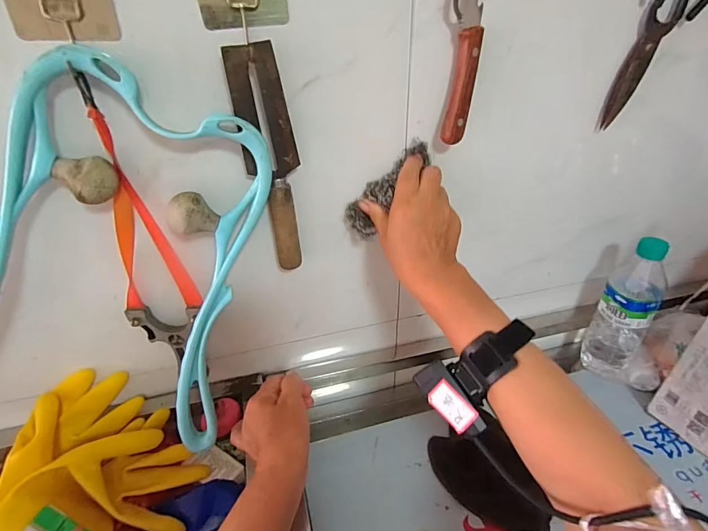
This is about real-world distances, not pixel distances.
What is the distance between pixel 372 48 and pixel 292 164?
0.411 ft

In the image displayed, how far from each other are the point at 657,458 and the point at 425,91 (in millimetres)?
519

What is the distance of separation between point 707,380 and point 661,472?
123 mm

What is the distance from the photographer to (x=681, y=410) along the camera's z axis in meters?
0.49

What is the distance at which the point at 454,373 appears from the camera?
0.34m

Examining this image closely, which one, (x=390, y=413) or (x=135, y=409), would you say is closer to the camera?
(x=135, y=409)

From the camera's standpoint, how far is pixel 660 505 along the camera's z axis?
0.765 ft

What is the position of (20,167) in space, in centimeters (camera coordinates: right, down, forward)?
(-25.5, -7.5, 29.3)

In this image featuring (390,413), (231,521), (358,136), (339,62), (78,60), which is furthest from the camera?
(390,413)

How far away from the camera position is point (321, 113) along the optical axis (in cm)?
35.7

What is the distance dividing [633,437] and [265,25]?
0.63 m

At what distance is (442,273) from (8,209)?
35.8 centimetres

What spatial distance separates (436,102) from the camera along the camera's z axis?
383 millimetres

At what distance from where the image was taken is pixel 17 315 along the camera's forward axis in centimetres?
37.4

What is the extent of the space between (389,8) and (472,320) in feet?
0.91

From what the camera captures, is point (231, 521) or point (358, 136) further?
point (358, 136)

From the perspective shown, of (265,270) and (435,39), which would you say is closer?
(435,39)

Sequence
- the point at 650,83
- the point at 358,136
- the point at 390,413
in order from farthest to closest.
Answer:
the point at 650,83, the point at 390,413, the point at 358,136

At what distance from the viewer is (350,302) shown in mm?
481

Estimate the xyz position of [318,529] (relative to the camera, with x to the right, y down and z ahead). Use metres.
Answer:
(-0.038, 0.287, 0.417)

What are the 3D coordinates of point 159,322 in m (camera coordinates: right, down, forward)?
(-0.207, 0.060, 0.408)

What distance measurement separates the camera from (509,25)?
14.32 inches

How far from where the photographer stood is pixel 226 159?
0.35 metres
